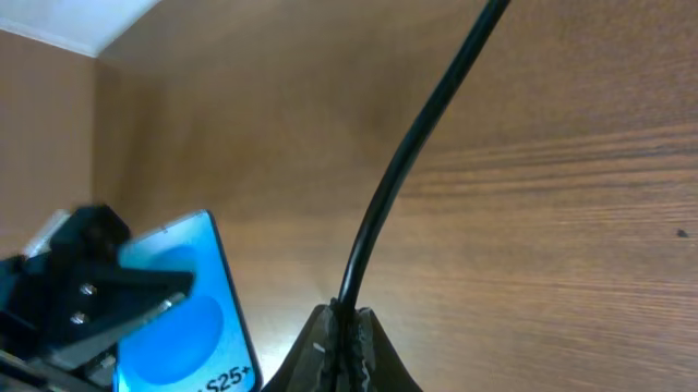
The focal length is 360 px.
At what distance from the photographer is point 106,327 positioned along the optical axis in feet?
0.683

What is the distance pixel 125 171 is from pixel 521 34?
0.722 meters

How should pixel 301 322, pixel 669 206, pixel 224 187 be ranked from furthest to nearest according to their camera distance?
pixel 224 187, pixel 301 322, pixel 669 206

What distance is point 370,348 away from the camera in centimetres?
6.8

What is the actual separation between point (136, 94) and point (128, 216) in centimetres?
24.3

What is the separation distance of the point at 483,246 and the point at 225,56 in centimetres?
44.9

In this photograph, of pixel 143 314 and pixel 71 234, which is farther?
pixel 71 234

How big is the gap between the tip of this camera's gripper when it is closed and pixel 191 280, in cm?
17.5

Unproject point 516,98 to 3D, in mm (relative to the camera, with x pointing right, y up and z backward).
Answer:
(133, 75, -274)

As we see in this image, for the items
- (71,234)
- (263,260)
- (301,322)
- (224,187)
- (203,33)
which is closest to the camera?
(71,234)

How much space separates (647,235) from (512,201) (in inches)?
3.26

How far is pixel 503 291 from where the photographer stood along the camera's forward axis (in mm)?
271

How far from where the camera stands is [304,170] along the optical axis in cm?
40.6

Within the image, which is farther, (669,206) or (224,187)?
(224,187)

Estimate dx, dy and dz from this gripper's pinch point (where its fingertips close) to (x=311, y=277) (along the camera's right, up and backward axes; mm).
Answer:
(-38, -55, -294)

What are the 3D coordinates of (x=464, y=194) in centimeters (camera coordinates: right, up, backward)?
(9.8, 0.1, -29.4)

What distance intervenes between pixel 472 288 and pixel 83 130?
89.9 centimetres

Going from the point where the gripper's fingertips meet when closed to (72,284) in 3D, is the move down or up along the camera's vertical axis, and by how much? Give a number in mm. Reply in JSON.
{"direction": "down", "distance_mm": 22}

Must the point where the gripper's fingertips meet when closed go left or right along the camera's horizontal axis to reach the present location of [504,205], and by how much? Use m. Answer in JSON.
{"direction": "right", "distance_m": 0.123}

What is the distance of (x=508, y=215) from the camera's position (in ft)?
0.891

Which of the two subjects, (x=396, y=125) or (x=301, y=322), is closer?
(x=396, y=125)

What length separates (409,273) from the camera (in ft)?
1.044

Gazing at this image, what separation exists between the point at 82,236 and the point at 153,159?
41.3 cm

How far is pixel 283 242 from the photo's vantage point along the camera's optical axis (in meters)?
0.419

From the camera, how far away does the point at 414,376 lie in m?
0.309

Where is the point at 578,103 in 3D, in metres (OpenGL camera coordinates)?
(0.165, 0.065, -0.249)

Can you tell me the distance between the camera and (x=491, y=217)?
0.279m
